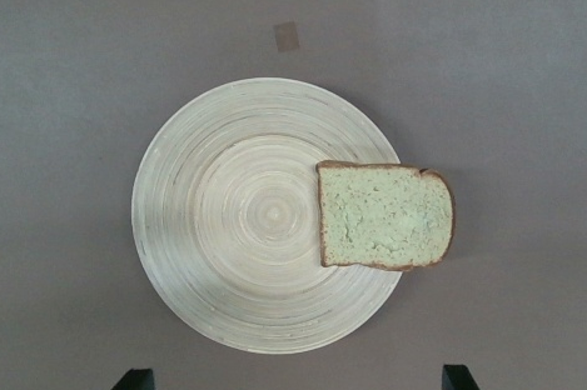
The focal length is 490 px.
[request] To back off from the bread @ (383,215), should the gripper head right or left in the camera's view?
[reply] left
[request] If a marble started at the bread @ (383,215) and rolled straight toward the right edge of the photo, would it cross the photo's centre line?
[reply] no
